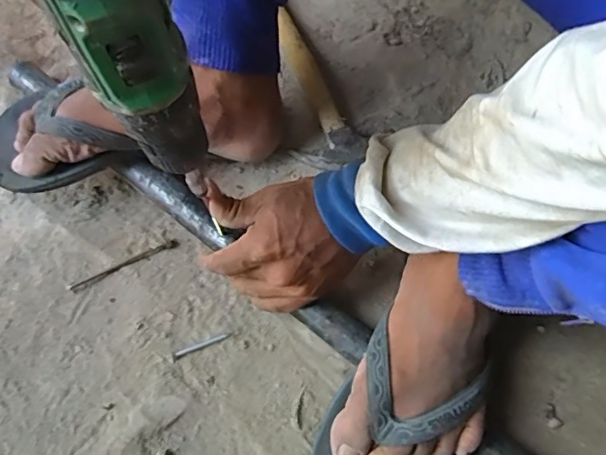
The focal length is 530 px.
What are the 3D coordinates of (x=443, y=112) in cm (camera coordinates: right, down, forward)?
(14.9, -12.1, 54.9)

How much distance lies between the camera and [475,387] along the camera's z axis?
1.220 feet

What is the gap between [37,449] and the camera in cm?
43.0

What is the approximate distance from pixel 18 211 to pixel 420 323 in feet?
1.25

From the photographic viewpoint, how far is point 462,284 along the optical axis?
0.36 metres

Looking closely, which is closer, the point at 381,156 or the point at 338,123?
the point at 381,156

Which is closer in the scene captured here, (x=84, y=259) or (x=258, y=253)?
(x=258, y=253)

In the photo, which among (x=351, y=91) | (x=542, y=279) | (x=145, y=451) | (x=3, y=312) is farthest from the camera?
(x=351, y=91)

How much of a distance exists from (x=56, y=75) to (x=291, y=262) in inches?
14.12

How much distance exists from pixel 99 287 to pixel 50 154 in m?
0.12

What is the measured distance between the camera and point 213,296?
1.546 feet

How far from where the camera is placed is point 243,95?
1.503ft

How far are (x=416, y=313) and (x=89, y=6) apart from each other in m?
0.27

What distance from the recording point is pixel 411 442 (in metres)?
0.36

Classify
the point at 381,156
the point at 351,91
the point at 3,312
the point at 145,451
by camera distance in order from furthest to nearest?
the point at 351,91
the point at 3,312
the point at 145,451
the point at 381,156

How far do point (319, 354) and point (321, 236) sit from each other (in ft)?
0.39

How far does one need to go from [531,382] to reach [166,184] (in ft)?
1.18

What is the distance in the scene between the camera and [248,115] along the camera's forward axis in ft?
1.54

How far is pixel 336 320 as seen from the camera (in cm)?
43.1

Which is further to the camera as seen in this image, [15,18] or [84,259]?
[15,18]

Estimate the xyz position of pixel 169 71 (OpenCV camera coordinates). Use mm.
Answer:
(-60, -71, 247)

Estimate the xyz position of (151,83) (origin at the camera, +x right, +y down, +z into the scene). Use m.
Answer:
(-0.068, -0.065, 0.245)

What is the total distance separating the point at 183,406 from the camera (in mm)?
433
